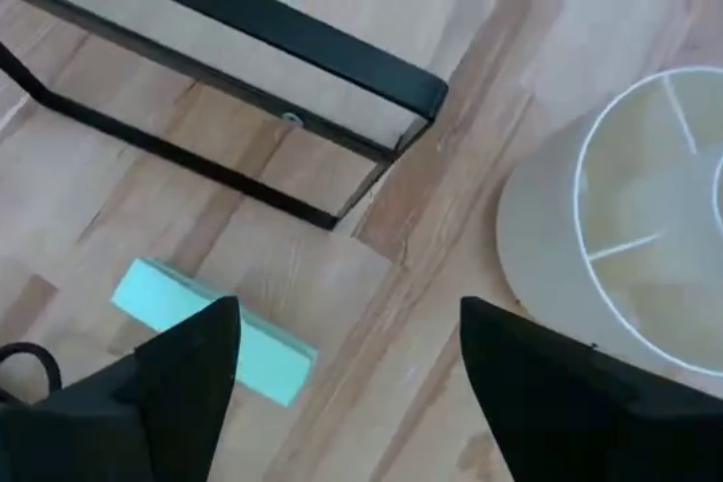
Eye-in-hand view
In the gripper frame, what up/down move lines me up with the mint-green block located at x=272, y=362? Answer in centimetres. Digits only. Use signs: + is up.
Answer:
-7.4
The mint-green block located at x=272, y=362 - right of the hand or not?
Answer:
no
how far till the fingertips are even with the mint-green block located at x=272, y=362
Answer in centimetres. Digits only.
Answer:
8.7
